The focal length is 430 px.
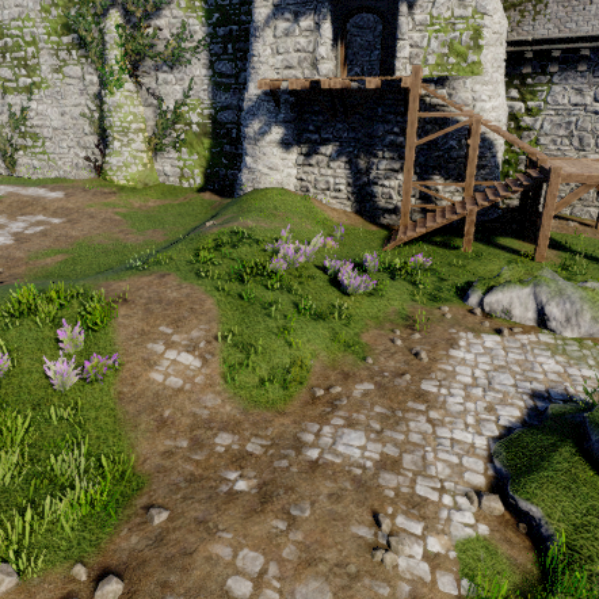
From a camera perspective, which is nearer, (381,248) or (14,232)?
(381,248)

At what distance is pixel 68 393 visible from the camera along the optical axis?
838 cm

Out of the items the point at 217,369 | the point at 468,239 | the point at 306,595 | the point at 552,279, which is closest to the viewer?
the point at 306,595

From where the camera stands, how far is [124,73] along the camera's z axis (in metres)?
22.8

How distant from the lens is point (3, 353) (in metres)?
9.12

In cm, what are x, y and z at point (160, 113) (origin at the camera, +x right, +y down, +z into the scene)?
(-790, -1064, 2349)

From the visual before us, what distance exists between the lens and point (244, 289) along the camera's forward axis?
12.0m

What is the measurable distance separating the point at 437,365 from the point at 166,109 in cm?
2124

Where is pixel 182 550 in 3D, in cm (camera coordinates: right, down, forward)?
(-145, 306, 578)

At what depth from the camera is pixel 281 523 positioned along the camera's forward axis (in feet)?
20.4

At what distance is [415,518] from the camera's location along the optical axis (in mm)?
6541

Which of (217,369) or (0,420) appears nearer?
(0,420)

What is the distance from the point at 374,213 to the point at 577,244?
7877 millimetres

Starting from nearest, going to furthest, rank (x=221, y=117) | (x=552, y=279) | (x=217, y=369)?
(x=217, y=369)
(x=552, y=279)
(x=221, y=117)

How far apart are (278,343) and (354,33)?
2168 centimetres

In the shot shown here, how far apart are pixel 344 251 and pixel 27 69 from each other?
23794 millimetres

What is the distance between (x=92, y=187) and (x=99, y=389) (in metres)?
17.7

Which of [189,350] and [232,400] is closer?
[232,400]

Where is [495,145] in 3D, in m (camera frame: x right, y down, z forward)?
(8.11, -6.41, 17.35)

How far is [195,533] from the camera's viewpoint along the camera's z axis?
602 centimetres

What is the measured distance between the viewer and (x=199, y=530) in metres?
6.06

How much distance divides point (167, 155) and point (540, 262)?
2027 centimetres

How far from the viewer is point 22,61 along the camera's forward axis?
24914 millimetres
